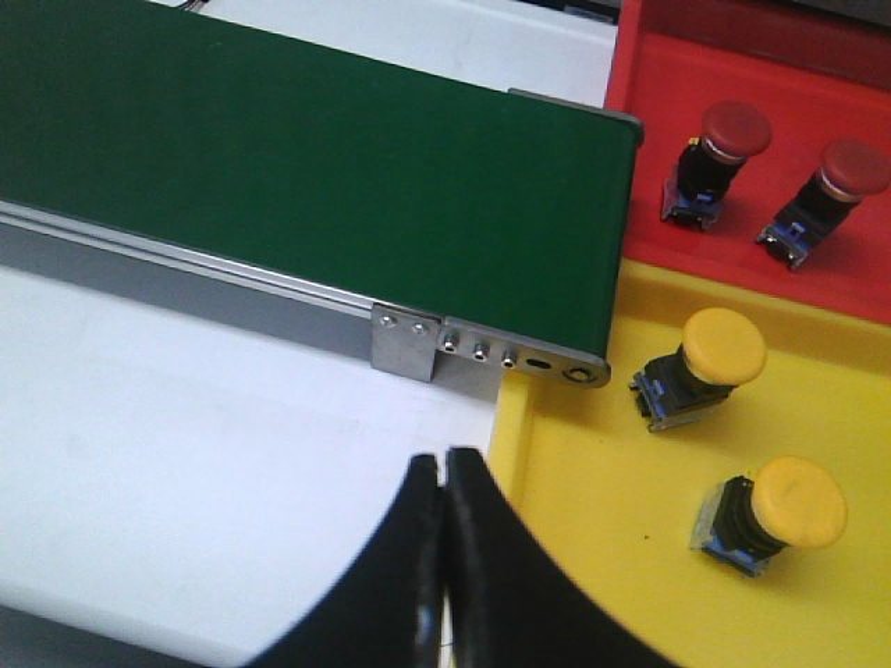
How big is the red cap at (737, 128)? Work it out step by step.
True span ≈ 3.6 cm
Edge pixels: (704, 117), (770, 139)
Span in pixels = sqrt((770 - 704)^2 + (139 - 117)^2) = 70 px
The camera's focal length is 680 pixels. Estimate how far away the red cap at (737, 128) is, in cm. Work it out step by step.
Distance from the camera = focal length * true span / span in pixels = 680 * 3.6 / 70 = 35.0 cm
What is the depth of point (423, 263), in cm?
32.4
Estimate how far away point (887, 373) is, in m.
0.39
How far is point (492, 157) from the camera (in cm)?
35.7
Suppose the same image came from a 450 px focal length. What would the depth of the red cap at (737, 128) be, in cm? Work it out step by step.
Distance from the camera = focal length * true span / span in pixels = 450 * 3.6 / 70 = 23.1 cm
